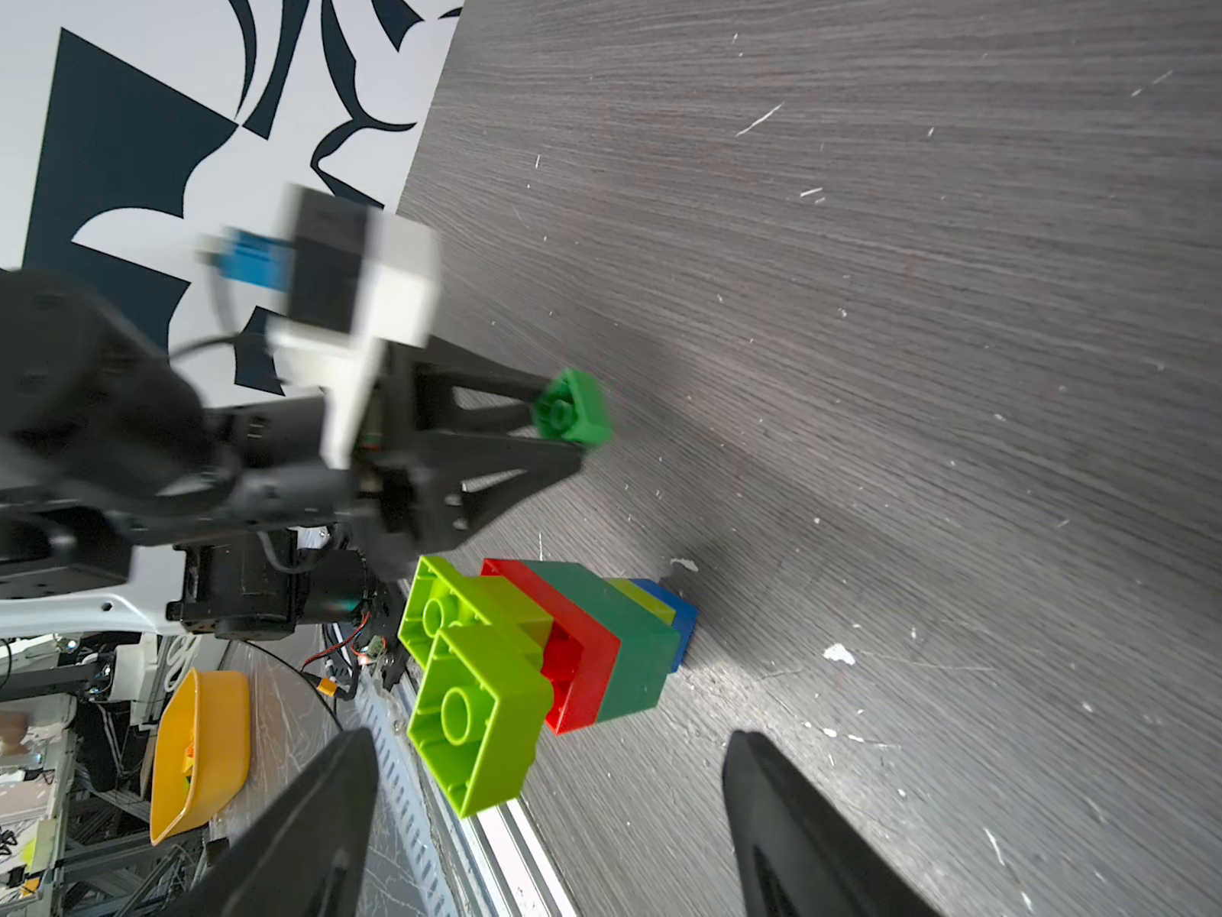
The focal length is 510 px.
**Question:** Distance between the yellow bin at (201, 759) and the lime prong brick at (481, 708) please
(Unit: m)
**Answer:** Around 0.649 m.

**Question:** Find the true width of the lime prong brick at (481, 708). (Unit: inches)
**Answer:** Around 1.5 in.

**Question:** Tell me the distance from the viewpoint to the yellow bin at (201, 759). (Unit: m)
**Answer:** Around 0.594 m.

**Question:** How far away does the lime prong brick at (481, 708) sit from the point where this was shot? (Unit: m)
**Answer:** Around 0.143 m.

